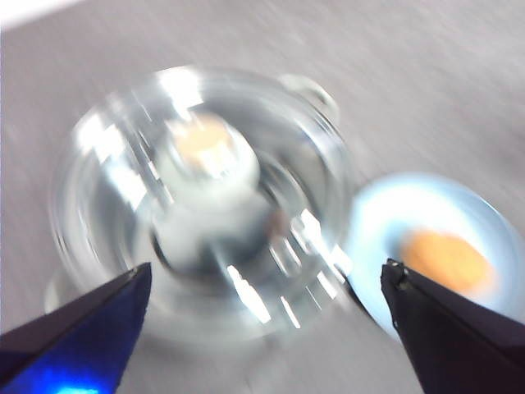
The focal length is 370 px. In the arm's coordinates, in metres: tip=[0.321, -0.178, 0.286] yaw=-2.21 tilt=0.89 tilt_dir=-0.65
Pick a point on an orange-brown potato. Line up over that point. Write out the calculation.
Orange-brown potato: at (449, 259)
Where the gripper would land: (265, 364)
Offset right in the picture ≈ 0.182 m
Offset up in the picture ≈ 0.089 m
Picture right, in the arm's axes = (cos(yaw), sin(yaw)) = (cos(-2.21), sin(-2.21)) = (-0.597, -0.803)
Picture up, in the arm's axes = (-sin(yaw), cos(yaw)) = (0.803, -0.597)
Move = offset right · picture right + offset up · picture up = 0.182 · (-0.597, -0.803) + 0.089 · (0.803, -0.597) = (-0.037, -0.199) m
New position = tip + move = (0.321, -0.178) + (-0.037, -0.199) = (0.284, -0.377) m
Length of the move = √((-0.037)² + (-0.199)²) = 0.202 m
Lined up before moving (within 0.02 m)? 0.202 ≥ 0.02, so no
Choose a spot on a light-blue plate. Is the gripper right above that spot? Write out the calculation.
Light-blue plate: at (373, 222)
Where the gripper would land: (265, 364)
Offset right in the picture ≈ 0.125 m
Offset up in the picture ≈ 0.148 m
Picture right, in the arm's axes = (cos(yaw), sin(yaw)) = (cos(-2.21), sin(-2.21)) = (-0.597, -0.803)
Picture up, in the arm's axes = (-sin(yaw), cos(yaw)) = (0.803, -0.597)
Move = offset right · picture right + offset up · picture up = 0.125 · (-0.597, -0.803) + 0.148 · (0.803, -0.597) = (0.044, -0.189) m
New position = tip + move = (0.321, -0.178) + (0.044, -0.189) = (0.365, -0.367) m
Length of the move = √(0.044² + (-0.189)²) = 0.194 m
Lined up (within 0.02 m)? 0.194 ≥ 0.02, so no
